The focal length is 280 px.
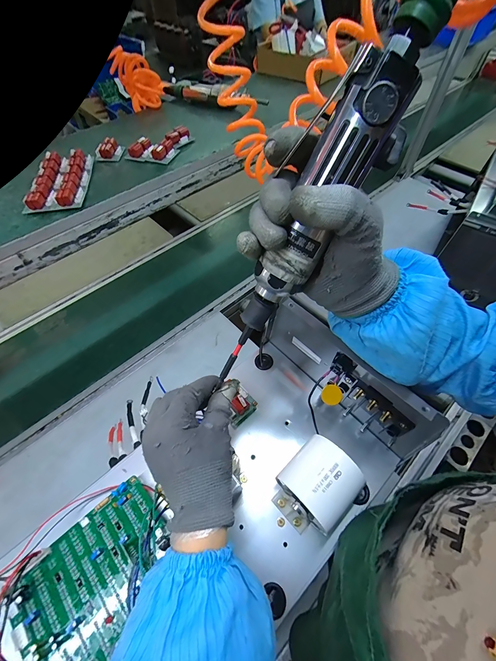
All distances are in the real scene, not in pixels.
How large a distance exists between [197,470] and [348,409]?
266 millimetres

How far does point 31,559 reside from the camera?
11.85 inches

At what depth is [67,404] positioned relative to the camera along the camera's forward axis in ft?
2.240

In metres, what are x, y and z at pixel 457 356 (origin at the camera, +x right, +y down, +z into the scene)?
(0.195, 0.024, 0.261)

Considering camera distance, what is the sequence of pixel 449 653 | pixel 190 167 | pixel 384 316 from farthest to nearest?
pixel 190 167 → pixel 384 316 → pixel 449 653

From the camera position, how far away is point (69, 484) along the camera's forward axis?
23.44 inches

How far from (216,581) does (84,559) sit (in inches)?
8.47

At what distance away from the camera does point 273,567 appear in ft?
1.063

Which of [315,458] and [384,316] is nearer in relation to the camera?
[384,316]

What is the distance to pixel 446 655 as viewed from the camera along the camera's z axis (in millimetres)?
155

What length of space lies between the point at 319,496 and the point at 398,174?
136.3cm

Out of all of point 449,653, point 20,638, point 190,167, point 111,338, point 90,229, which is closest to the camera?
point 449,653

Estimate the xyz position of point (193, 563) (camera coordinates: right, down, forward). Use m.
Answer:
(-0.040, 0.169, 0.203)

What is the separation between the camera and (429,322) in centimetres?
22.0

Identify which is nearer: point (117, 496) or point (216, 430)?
point (216, 430)

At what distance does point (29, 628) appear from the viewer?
0.923 feet

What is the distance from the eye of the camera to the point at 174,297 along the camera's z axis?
36.15 inches

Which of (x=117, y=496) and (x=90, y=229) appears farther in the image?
(x=90, y=229)

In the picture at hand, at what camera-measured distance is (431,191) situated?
89.6 cm

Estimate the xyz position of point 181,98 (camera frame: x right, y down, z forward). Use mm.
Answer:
(-163, -568, 684)

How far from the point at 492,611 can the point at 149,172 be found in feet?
2.174

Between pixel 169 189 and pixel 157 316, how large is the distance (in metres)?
0.430

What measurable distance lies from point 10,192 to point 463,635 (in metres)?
0.749
